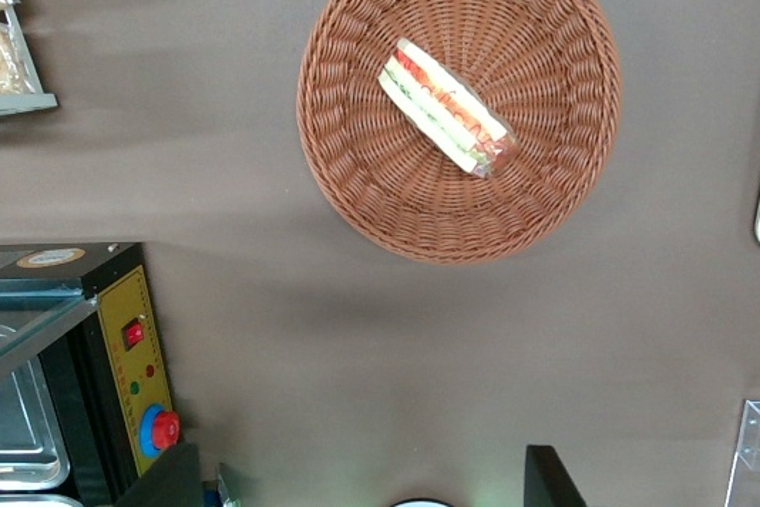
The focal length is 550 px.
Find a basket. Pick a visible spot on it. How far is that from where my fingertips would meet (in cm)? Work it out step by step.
Where the fingertips would meet: pixel (367, 453), depth ≈ 16.3 cm
Basket: pixel (362, 170), depth ≈ 56.3 cm
Forward = object depth − fingertip depth = 56.3 − 16.3 = 40.0 cm
Right of the fingertips ≈ -3.5 cm
Down from the fingertips ≈ -16.1 cm
Total distance = √(forward² + right² + down²) = √(40.0² + (-3.5)² + (-16.1)²) = 43.3 cm
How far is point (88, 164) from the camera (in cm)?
58.6
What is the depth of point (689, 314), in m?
0.624
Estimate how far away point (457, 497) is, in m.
0.725
